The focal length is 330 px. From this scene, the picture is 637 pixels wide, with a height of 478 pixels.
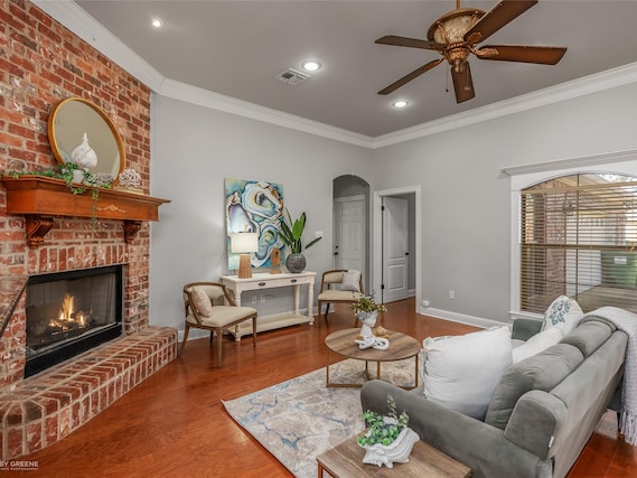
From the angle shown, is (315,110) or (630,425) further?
(315,110)

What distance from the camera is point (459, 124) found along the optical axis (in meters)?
4.80

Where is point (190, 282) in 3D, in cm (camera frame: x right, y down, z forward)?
(-154, 53, 397)

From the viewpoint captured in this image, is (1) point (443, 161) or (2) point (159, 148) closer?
(2) point (159, 148)

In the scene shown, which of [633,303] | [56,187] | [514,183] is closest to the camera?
[56,187]

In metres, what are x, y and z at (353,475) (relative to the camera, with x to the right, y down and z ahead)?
(0.13, 0.86, 1.21)

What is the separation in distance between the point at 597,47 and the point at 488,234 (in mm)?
2249

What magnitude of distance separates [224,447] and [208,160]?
3168 millimetres

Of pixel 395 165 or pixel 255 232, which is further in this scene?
pixel 395 165

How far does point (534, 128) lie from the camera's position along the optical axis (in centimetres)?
409

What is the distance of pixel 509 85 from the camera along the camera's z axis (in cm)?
381

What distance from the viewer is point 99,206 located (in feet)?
8.53

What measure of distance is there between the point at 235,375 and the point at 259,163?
2768 mm

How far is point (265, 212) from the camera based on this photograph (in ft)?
15.1

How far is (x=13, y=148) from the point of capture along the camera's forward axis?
2162 mm

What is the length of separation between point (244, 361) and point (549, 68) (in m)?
4.30

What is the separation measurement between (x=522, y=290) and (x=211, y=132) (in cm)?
438

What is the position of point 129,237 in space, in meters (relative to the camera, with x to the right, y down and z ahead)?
(-1.85, -0.01, 3.22)

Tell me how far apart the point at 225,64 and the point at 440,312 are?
4372 millimetres

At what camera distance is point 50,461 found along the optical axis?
1.87 m

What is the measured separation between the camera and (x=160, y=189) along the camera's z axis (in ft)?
12.3

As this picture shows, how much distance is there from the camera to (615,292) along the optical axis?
3526 mm

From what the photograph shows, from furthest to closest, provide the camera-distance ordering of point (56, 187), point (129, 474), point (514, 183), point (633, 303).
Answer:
point (514, 183), point (633, 303), point (56, 187), point (129, 474)
